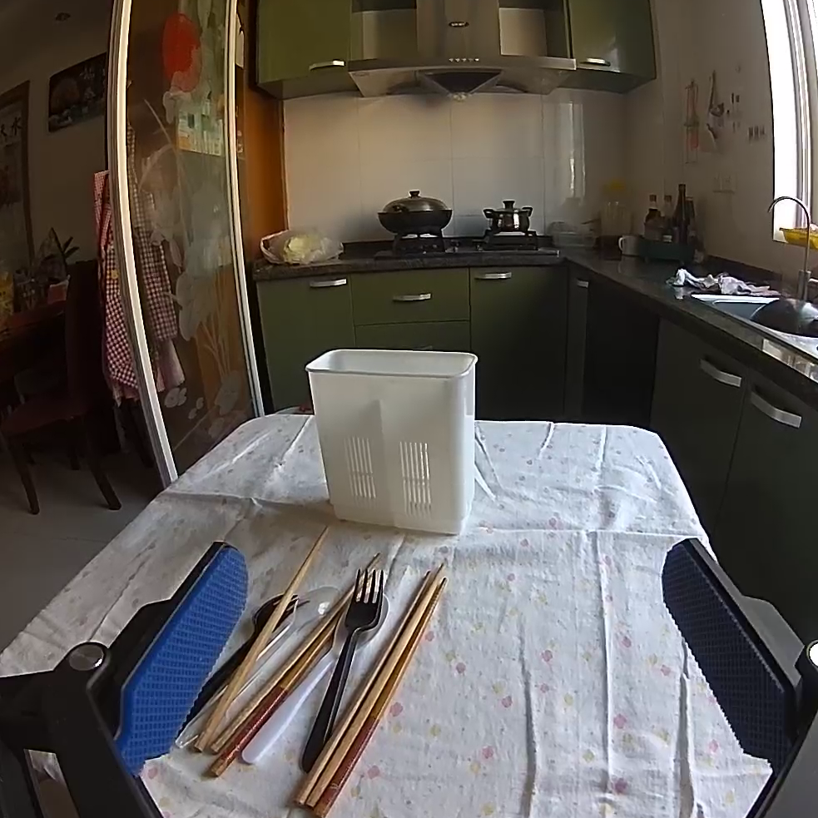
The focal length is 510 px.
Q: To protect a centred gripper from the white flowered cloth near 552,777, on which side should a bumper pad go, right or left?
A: right
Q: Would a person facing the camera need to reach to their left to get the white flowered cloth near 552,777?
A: yes
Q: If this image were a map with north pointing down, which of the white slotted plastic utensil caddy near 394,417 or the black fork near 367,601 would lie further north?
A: the black fork
